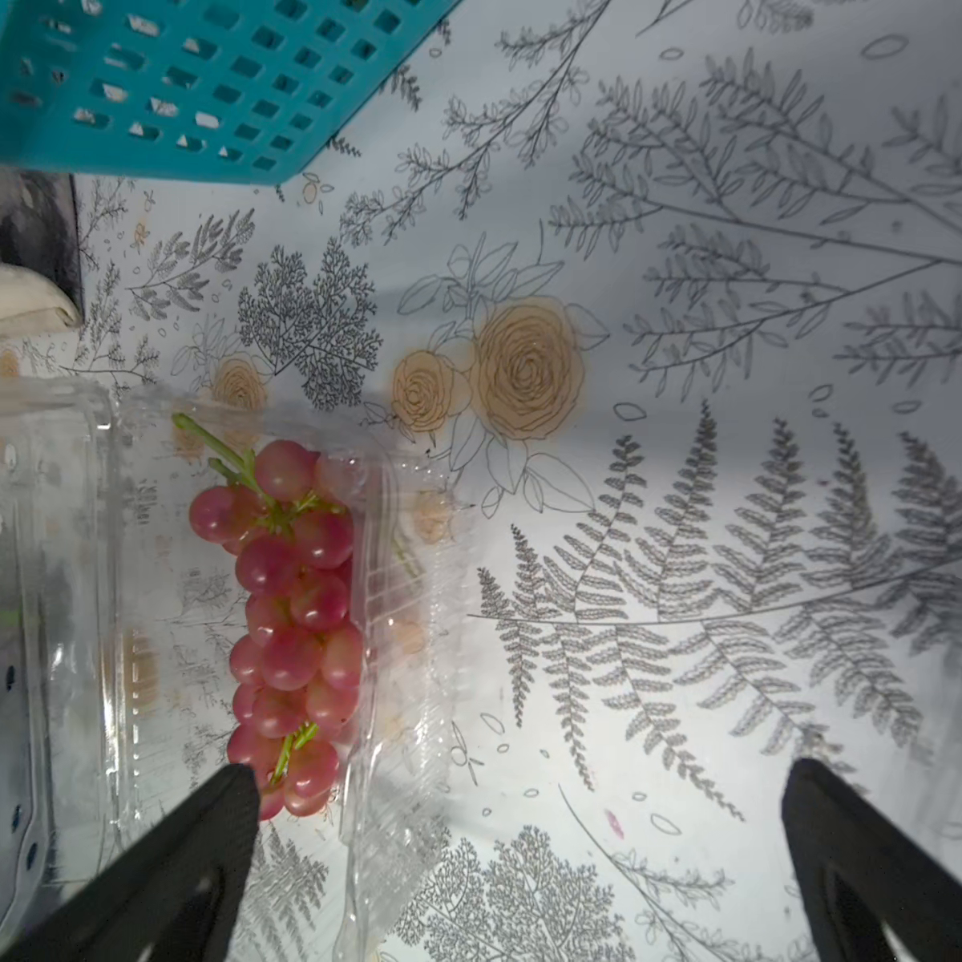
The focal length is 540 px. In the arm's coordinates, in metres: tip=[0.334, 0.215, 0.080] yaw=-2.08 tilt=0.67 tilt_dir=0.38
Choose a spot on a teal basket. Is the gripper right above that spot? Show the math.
Teal basket: pixel (140, 88)
Where the gripper would land: (644, 663)
Gap right in the image ≈ -0.114 m
Gap up in the image ≈ 0.143 m
Image right, in the arm's axes = (cos(yaw), sin(yaw)) = (cos(-2.08), sin(-2.08)) = (-0.487, -0.873)
Image up, in the arm's axes = (-sin(yaw), cos(yaw)) = (0.873, -0.487)
Move = gap right * image right + gap up * image up = -0.114 * (-0.487, -0.873) + 0.143 * (0.873, -0.487) = (0.180, 0.030) m
Goal = tip + move = (0.334, 0.215) + (0.180, 0.030) = (0.514, 0.245) m
Length of the move = sqrt(0.180^2 + 0.030^2) = 0.182 m
Lined up (within 0.02 m)? 0.182 >= 0.02, so no
